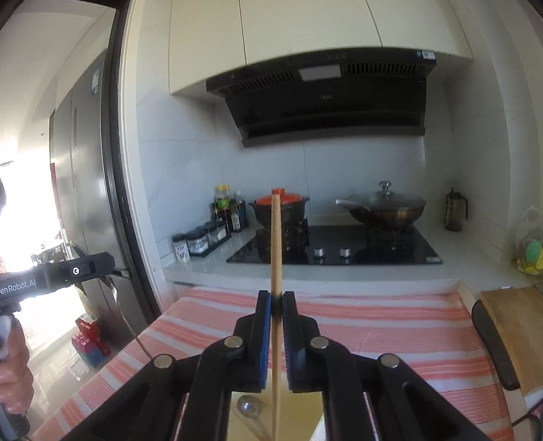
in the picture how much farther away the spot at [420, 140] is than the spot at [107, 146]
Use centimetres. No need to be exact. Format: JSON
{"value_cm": 23}
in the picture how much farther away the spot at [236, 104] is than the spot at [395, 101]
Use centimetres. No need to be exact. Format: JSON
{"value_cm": 18}
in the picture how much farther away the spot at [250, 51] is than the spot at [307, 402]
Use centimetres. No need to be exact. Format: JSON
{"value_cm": 45}
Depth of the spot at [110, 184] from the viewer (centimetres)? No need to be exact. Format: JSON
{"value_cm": 70}
